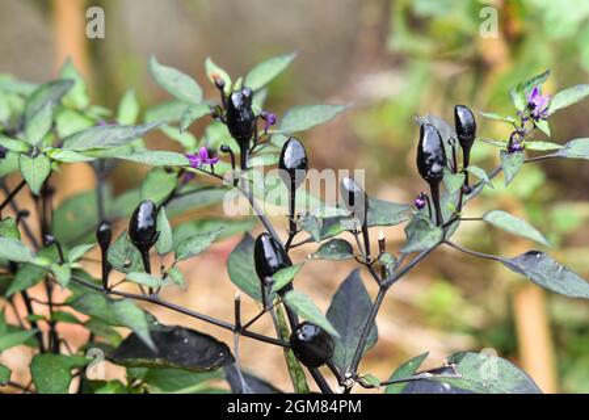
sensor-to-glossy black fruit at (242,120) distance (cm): 55.2
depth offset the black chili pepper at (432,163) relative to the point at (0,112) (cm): -15.8
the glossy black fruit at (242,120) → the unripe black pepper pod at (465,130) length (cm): 9.4
